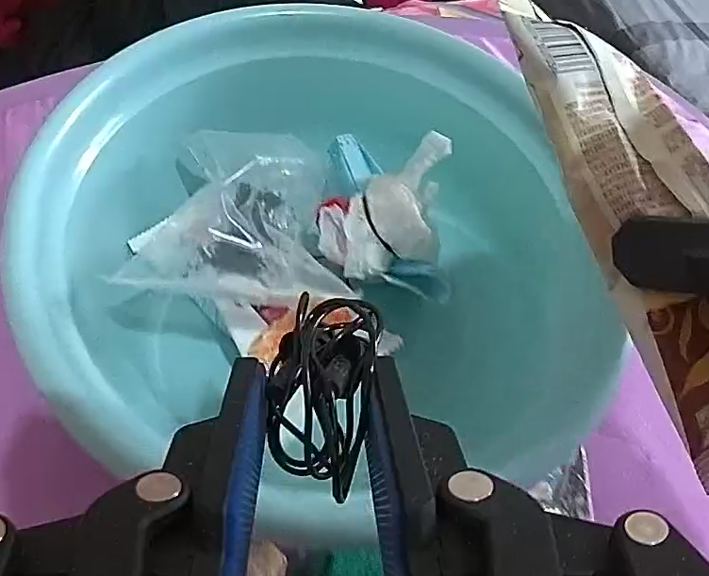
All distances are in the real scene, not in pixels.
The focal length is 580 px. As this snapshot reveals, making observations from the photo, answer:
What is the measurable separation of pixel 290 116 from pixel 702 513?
0.336m

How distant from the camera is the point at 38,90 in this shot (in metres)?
0.356

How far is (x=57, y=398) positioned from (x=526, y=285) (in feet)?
0.744

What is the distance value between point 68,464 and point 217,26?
0.237 m

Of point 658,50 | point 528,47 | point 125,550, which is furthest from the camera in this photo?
point 658,50

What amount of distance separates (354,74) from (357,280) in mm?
119

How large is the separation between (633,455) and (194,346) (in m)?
0.244

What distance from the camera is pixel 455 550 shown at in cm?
7.2

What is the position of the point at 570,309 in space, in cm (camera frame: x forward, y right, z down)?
(25.1, 9.8, 1.1)

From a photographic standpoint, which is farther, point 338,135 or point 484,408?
point 338,135

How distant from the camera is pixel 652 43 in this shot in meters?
0.895

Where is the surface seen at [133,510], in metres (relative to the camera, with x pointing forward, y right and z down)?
(0.070, -0.029, 0.031)

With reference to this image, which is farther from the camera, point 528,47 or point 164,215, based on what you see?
point 164,215

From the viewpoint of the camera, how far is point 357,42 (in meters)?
0.307

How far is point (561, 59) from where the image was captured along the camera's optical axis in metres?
0.154

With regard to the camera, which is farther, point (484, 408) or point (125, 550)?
point (484, 408)

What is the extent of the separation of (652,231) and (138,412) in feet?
0.582

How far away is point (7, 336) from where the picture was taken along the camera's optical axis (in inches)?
10.54

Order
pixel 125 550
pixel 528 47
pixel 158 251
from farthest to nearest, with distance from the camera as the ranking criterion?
pixel 158 251 → pixel 528 47 → pixel 125 550

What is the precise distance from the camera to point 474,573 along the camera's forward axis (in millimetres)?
68

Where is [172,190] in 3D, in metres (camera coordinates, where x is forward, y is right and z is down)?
(0.304, -0.100, -0.052)

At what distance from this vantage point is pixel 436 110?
0.316 m

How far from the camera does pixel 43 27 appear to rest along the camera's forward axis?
2.225ft
